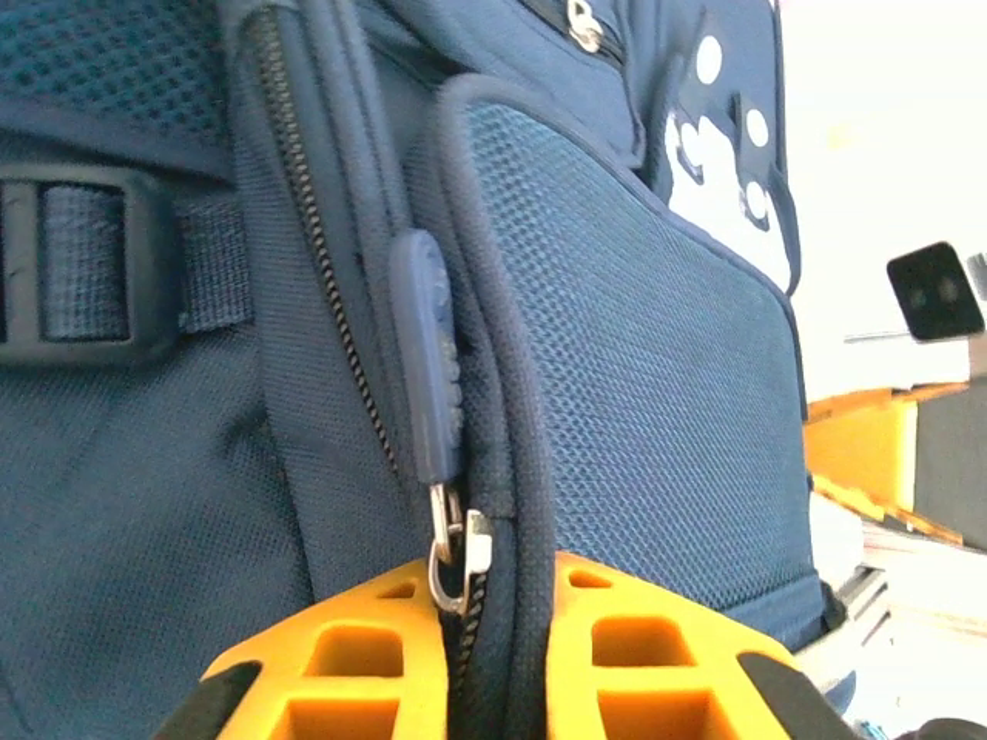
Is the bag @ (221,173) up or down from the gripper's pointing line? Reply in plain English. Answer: In the end effector's frame, pointing straight at the bag @ (221,173) requires the gripper to move up.
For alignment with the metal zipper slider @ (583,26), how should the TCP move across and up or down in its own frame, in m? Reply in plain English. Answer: The sideways and vertical offset from the gripper's axis to the metal zipper slider @ (583,26) is 0.026 m to the right and 0.084 m up.
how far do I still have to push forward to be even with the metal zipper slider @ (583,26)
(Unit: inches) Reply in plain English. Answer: Along the gripper's pointing direction, the metal zipper slider @ (583,26) lies ahead of the fingertips by 5.2 in.
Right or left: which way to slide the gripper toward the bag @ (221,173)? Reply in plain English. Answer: Compared with the jaws, the bag @ (221,173) is off to the left.
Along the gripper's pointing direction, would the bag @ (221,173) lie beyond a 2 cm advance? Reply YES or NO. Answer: YES.
